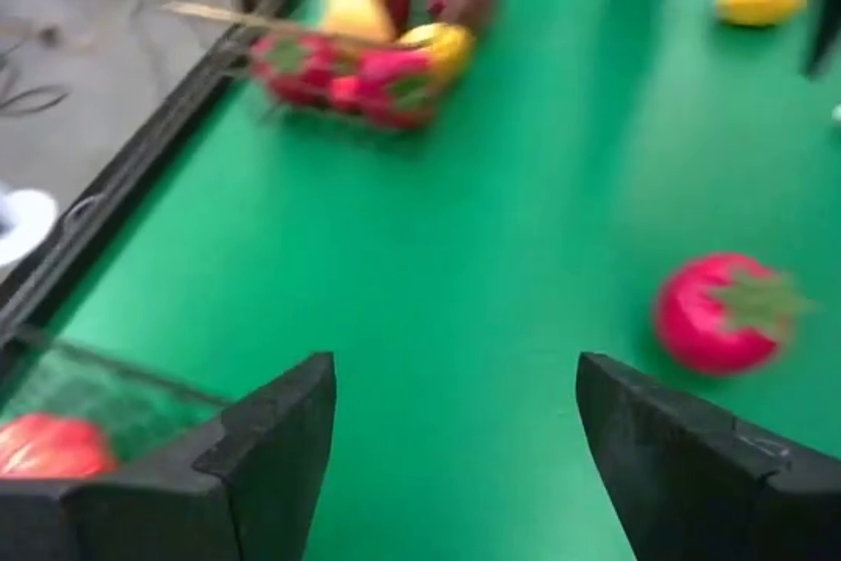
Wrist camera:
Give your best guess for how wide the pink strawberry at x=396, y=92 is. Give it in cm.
About 6.1 cm.
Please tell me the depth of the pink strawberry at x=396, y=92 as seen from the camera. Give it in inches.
Its depth is about 15.8 in.
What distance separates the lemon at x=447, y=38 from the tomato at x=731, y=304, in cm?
roughly 31.6 cm
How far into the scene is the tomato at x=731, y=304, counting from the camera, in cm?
The camera is 26.8 cm from the tomato at x=731, y=304.
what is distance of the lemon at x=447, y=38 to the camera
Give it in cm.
Estimated at 43.9 cm.
